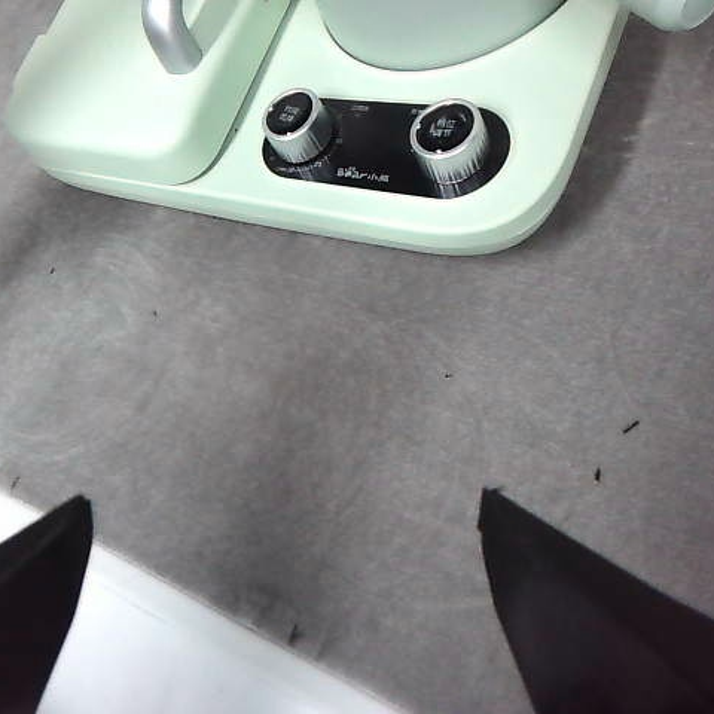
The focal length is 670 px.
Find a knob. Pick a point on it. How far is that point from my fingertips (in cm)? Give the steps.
Where the fingertips would meet: pixel (288, 515), depth ≈ 12.3 cm
Knob: pixel (446, 133), depth ≈ 30.6 cm
Forward = object depth - fingertip depth = 30.6 - 12.3 = 18.3 cm
Right of the fingertips ≈ 7.4 cm
Down from the fingertips ≈ -13.1 cm
Distance = √(forward² + right² + down²) = √(18.3² + 7.4² + (-13.1)²) = 23.7 cm
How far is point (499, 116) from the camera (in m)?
0.32
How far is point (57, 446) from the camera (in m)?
0.44
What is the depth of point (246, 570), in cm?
35.2
